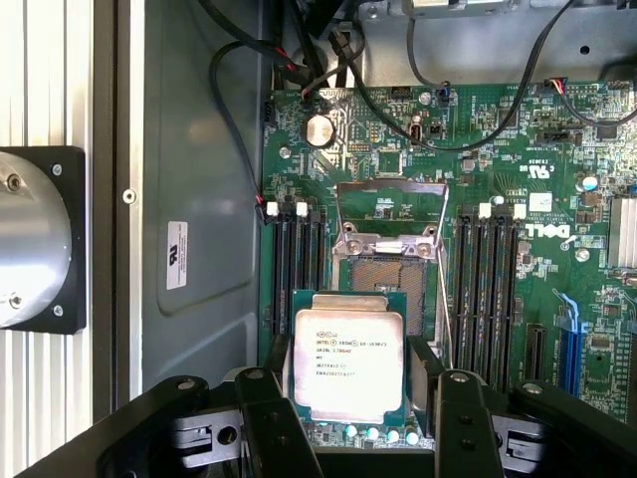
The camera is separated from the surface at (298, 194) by 280mm.
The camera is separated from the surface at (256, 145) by 274mm.
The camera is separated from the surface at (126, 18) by 130mm.
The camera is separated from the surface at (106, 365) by 136mm.
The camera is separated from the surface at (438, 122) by 260mm.
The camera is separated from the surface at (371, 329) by 139mm.
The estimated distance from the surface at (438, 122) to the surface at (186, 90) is 163mm.
